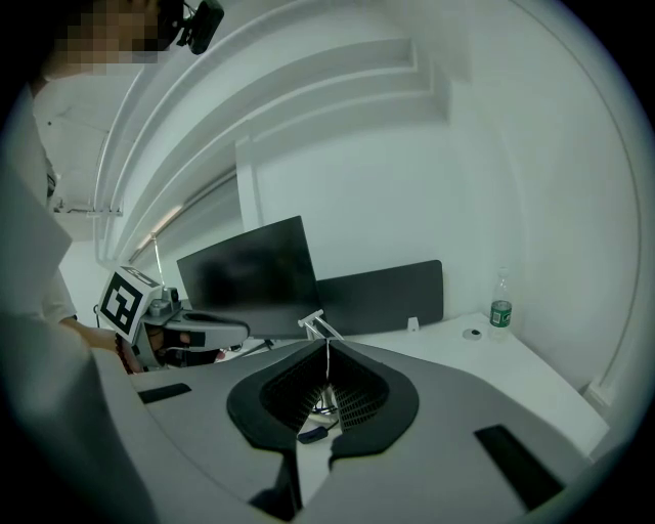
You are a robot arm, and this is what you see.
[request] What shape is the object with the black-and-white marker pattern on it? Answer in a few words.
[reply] A cube
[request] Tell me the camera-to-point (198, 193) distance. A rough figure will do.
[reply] Roughly 938 millimetres
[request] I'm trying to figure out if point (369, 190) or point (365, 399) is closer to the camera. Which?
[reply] Point (365, 399)
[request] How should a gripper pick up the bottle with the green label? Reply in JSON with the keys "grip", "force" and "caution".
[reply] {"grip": "close around the sides of the body, keeping it upright", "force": "gentle but firm", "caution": "squeezing too hard could crush it"}
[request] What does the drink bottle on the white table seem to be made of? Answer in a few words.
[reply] Clear plastic
